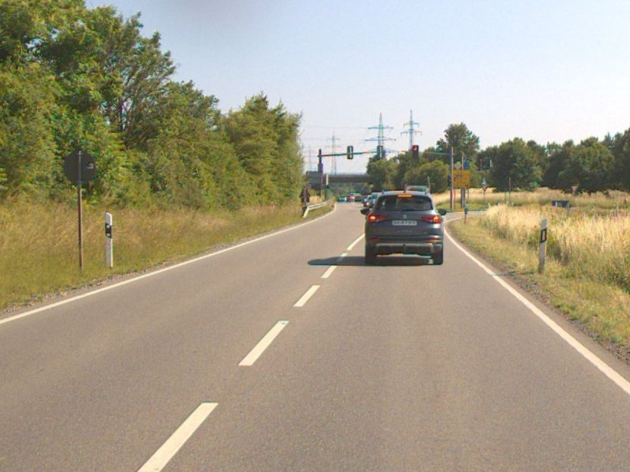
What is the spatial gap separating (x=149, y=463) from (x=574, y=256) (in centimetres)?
2303

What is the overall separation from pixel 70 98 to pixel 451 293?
2020 cm

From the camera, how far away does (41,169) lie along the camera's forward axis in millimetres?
32654

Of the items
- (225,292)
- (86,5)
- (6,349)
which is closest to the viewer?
(6,349)

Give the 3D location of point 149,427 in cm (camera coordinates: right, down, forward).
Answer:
(-108, 120, 839)

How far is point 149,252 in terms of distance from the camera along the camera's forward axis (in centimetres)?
2896

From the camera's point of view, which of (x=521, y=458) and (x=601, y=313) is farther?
(x=601, y=313)

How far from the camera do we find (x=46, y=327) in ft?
48.4

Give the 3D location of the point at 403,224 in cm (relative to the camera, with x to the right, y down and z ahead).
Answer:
(196, -25, 2735)

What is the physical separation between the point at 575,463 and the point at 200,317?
359 inches

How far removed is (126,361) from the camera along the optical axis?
11642 mm

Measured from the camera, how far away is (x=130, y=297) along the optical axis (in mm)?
18496

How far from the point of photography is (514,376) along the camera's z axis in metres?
10.5

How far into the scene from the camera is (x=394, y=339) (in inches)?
525

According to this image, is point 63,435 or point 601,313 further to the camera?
point 601,313

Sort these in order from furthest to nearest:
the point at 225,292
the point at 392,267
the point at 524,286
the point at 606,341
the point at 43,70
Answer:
1. the point at 43,70
2. the point at 392,267
3. the point at 524,286
4. the point at 225,292
5. the point at 606,341

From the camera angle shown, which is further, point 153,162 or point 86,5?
point 153,162

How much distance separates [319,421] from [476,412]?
1223 millimetres

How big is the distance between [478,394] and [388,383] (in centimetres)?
93

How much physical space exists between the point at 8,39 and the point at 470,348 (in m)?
26.0

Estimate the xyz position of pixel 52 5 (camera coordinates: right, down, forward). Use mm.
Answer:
(-7271, -6126, 35442)

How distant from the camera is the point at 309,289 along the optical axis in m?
20.3

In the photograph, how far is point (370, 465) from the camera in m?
7.09
